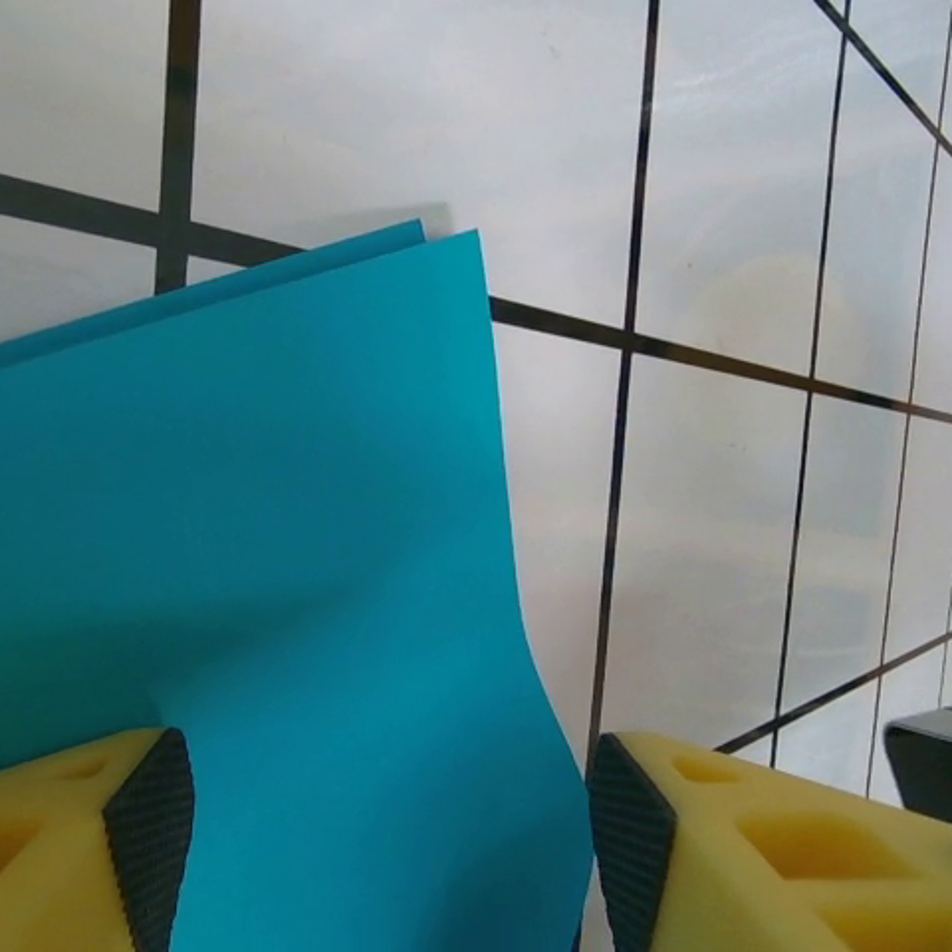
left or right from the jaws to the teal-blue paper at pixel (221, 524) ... Left.
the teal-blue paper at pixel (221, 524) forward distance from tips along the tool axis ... 1.6 centimeters.
